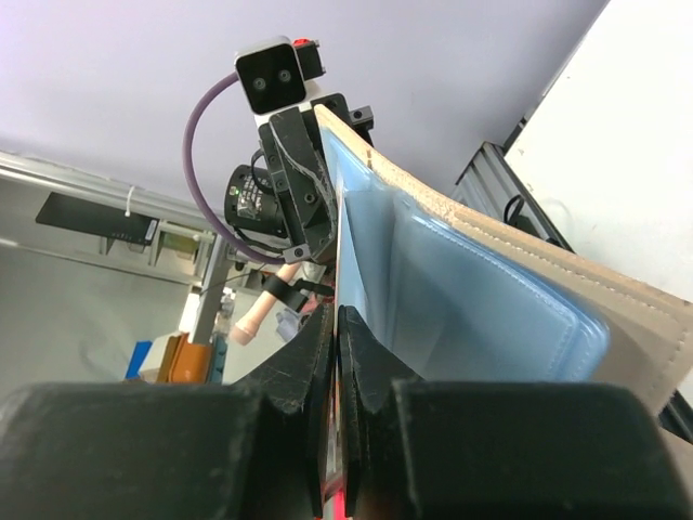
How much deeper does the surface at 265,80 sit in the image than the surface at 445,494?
around 26.1 cm

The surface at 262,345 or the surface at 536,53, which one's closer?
the surface at 536,53

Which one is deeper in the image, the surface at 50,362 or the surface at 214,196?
the surface at 50,362

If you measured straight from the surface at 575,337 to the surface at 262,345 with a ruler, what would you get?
around 282.4 cm

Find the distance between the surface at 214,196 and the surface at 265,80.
around 47.9 cm

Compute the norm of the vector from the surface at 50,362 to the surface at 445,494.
around 303.3 cm

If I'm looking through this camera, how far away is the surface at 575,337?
around 8.8 cm

